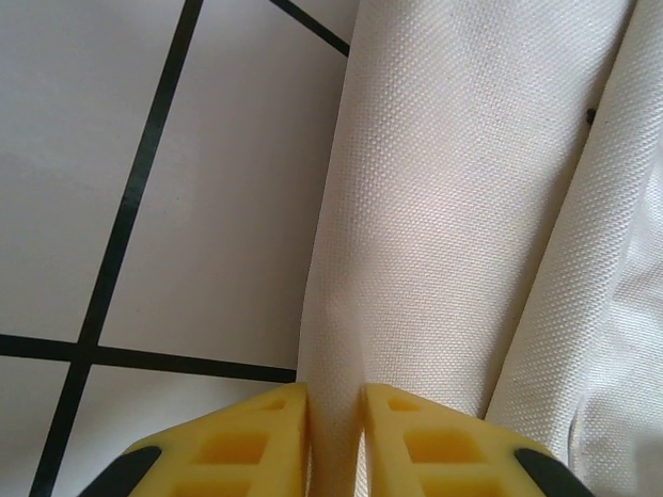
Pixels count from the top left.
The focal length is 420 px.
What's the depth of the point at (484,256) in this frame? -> 0.121 m
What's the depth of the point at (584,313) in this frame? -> 0.120 m
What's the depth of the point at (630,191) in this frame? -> 0.118 m
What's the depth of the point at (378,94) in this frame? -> 0.095 m
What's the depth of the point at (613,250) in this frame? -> 0.119 m
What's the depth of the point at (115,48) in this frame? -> 0.091 m
